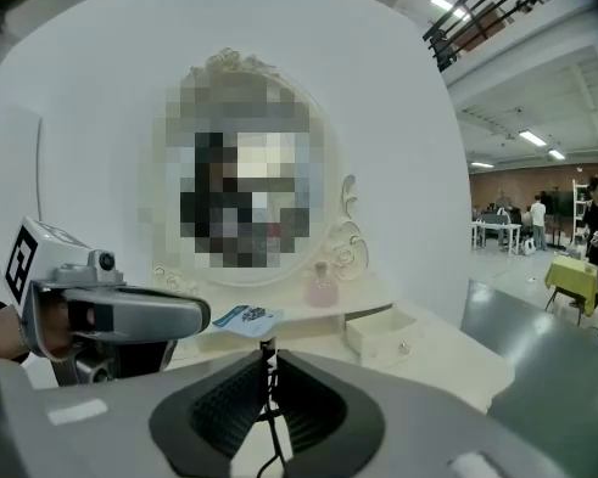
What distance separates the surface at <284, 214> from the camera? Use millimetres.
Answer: Its depth is about 522mm.
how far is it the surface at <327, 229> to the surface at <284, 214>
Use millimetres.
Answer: Looks like 126mm.
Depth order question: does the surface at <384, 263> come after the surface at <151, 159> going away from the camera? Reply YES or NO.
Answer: YES
